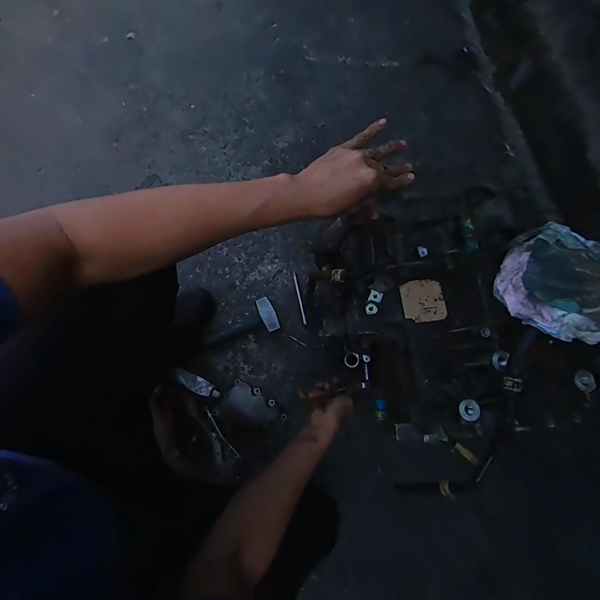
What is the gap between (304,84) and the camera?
98.9 cm

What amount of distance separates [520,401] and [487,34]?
1.505 m

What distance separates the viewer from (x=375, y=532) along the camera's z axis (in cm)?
71.3

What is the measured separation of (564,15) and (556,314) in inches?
51.65

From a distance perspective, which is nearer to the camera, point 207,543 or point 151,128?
point 207,543

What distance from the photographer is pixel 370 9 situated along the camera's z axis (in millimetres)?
1048

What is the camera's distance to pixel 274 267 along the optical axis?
2.758 ft

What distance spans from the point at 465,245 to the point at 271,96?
87.3cm

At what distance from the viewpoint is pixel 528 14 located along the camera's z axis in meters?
1.096

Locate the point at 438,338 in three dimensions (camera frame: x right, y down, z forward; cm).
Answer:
(20.6, 5.7, 45.0)

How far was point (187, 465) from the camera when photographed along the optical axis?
645 mm

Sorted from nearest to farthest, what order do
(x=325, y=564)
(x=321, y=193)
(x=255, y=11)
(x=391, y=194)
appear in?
1. (x=321, y=193)
2. (x=391, y=194)
3. (x=325, y=564)
4. (x=255, y=11)

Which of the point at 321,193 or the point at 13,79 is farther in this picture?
the point at 13,79

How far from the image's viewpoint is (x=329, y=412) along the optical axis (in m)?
0.591

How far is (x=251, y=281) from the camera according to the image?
83.0 cm

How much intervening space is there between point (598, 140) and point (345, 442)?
1201mm

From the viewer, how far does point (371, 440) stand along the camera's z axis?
0.737 meters

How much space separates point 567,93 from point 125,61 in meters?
1.479

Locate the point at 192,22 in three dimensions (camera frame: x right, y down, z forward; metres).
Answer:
(-0.378, -0.976, 1.064)

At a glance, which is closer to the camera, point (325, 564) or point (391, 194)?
point (391, 194)

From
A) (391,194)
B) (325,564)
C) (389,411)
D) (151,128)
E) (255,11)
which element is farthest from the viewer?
(255,11)

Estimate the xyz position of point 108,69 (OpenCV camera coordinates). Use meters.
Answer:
(-0.639, -0.772, 1.011)

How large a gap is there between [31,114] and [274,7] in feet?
2.936
